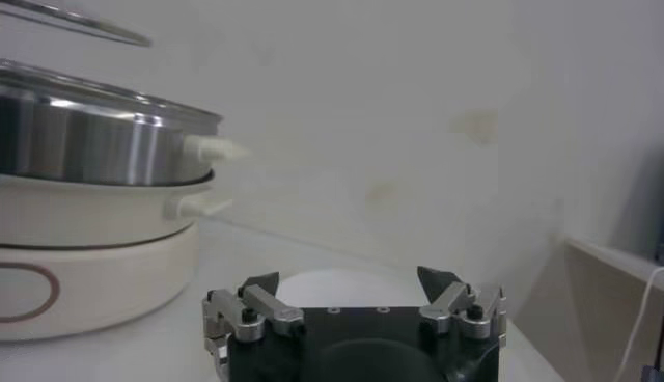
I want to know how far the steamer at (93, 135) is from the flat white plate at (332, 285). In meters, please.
0.357 m
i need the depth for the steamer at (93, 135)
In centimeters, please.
27.0 cm
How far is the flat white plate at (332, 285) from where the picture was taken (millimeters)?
513 mm
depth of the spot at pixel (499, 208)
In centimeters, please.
69.0 cm
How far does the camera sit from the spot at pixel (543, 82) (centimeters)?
65.0 cm
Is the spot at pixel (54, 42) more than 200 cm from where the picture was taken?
No
